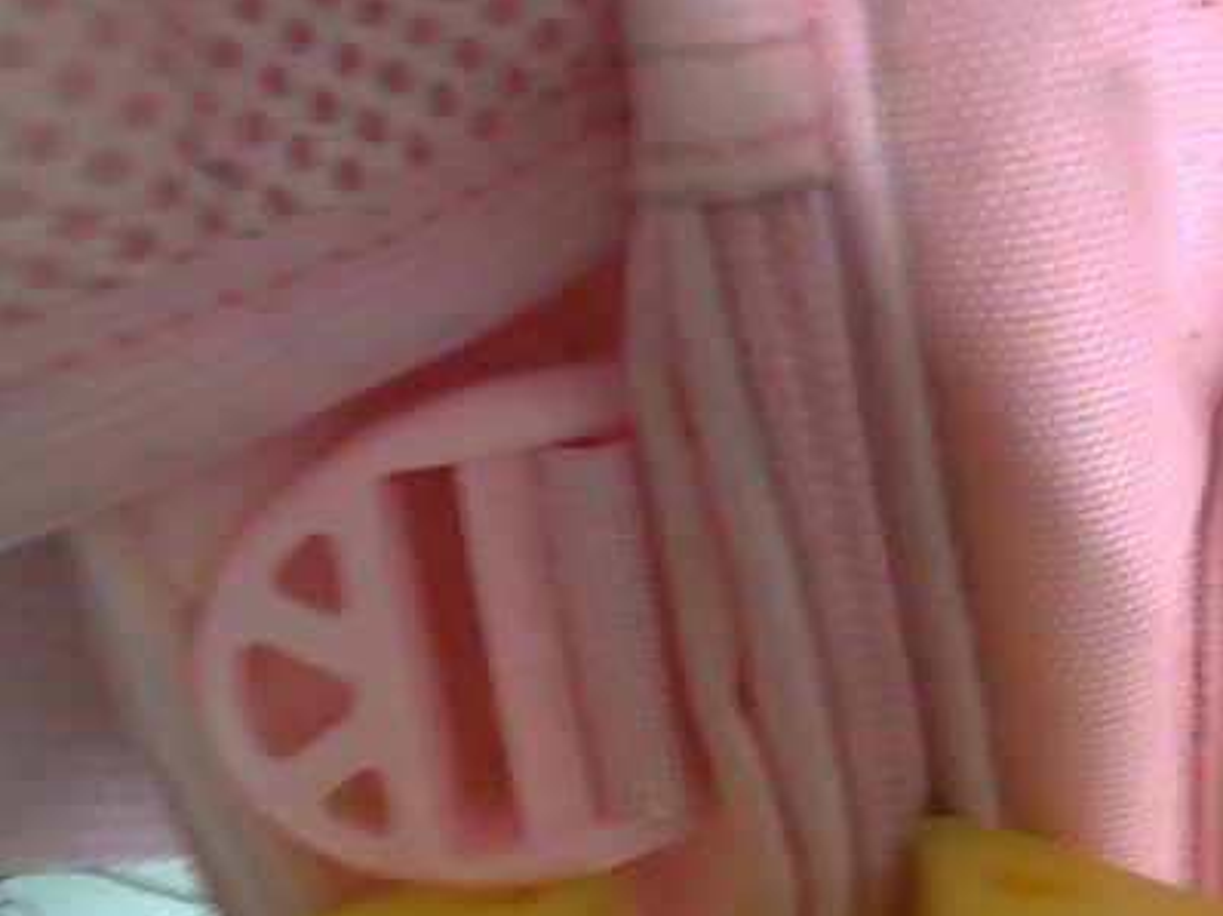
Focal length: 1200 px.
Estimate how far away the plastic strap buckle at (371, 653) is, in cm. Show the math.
Actual size ≈ 3.3 cm
Opposite edges: (197, 683), (654, 606)
Size in pixels = √((654 − 197)² + (683 − 606)²) = 463 px
Depth = focal length × actual size / size in pixels = 1200 × 3.3 / 463 = 8.6 cm
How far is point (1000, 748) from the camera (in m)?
0.10
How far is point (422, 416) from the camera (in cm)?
8.2
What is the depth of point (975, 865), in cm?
8.0
